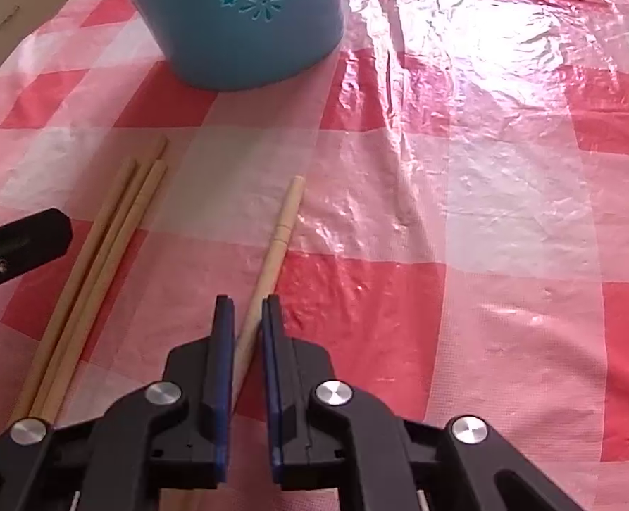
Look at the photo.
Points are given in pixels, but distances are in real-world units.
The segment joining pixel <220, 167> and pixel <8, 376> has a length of 12.2 cm.
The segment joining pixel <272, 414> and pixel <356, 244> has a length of 7.5 cm.
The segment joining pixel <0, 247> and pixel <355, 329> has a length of 11.4 cm.
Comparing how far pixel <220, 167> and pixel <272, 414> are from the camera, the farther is pixel <220, 167>.
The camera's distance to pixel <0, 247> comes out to 11.1 cm.
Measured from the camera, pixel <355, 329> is 12.7 cm away.
